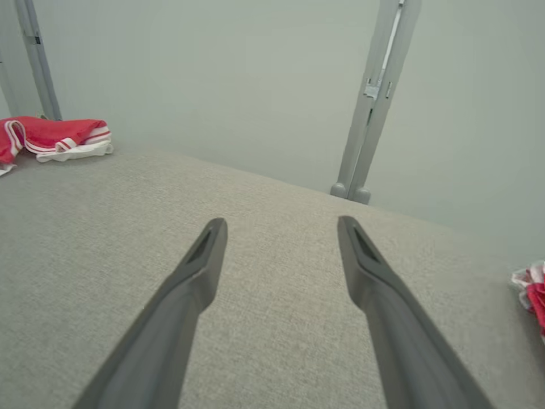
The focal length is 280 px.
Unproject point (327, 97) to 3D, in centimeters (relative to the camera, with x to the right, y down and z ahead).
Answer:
(12.2, -23.6, 61.8)

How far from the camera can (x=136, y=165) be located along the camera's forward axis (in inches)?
15.78

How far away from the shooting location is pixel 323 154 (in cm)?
67.2

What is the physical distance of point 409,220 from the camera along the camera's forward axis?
0.37m

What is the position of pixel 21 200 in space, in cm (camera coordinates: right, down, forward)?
(-27.6, -0.4, 29.8)

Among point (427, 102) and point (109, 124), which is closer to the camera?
point (427, 102)

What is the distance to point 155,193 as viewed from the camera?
33.8cm

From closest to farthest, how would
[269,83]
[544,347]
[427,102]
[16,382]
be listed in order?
1. [16,382]
2. [544,347]
3. [427,102]
4. [269,83]

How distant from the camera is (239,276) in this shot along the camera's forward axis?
238 mm

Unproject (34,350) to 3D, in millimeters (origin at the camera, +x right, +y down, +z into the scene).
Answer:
(-151, 92, 171)

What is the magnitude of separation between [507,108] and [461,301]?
488 millimetres

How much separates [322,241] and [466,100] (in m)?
0.48

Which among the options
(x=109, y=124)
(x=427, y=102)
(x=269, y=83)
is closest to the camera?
(x=427, y=102)

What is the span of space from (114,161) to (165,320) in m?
0.40

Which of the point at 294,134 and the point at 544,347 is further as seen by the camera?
the point at 294,134

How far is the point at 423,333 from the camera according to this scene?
65mm

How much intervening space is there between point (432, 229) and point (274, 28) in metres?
0.51

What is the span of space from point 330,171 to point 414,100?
0.23 meters

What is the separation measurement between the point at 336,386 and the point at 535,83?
65.5cm

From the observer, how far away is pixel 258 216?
32.0 centimetres

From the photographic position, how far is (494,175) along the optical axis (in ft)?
1.92

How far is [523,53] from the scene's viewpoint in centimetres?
49.2

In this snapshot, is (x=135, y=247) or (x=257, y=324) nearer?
(x=257, y=324)
